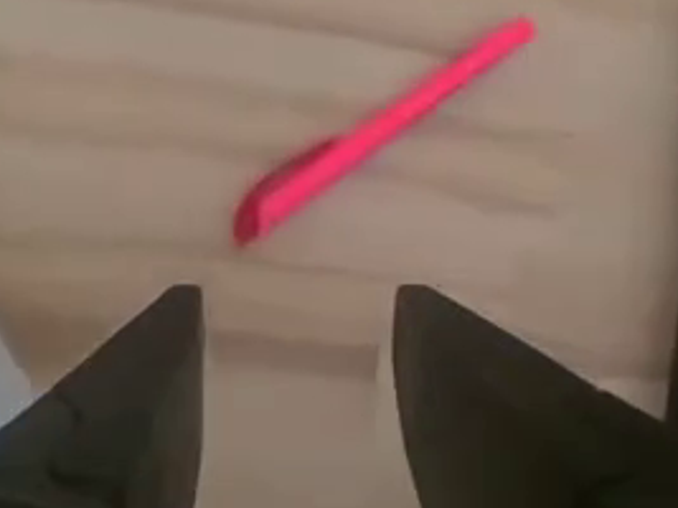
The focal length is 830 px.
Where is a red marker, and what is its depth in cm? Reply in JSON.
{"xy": [382, 133], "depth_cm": 30.8}
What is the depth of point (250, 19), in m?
0.31
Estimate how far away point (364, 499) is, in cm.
31.5
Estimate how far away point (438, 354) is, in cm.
8.9
